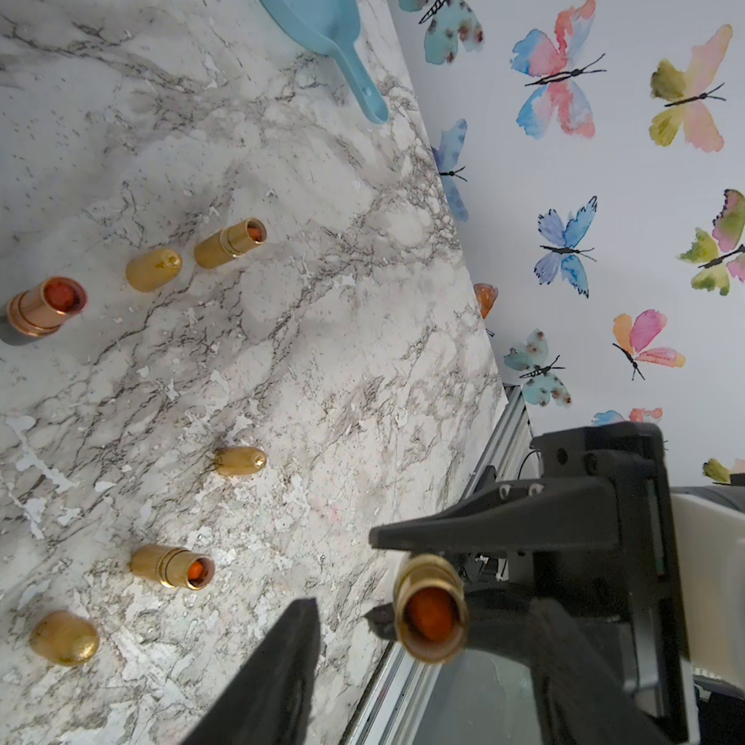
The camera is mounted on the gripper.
Still short of the gold cap located at 66,640 after the jaws advance 10 cm straight ahead? True or false?
Answer:
False
which way in the cam pic up or down so the jaws face the gold cap located at 66,640
Answer:
Down
hmm, the gold cap located at 66,640... left of my hand or right?
Answer:
Left
